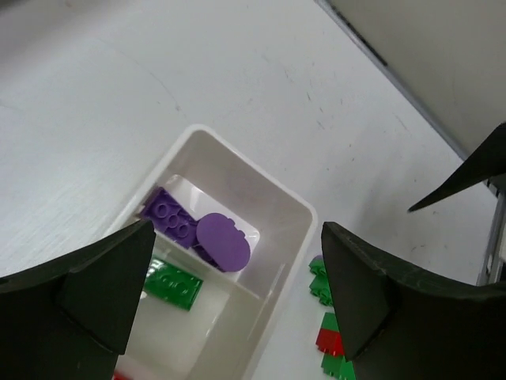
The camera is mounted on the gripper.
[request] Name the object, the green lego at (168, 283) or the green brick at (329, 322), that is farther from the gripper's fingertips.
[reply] green brick
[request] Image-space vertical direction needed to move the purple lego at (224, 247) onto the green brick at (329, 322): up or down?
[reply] down
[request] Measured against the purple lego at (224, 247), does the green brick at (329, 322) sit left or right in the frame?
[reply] right
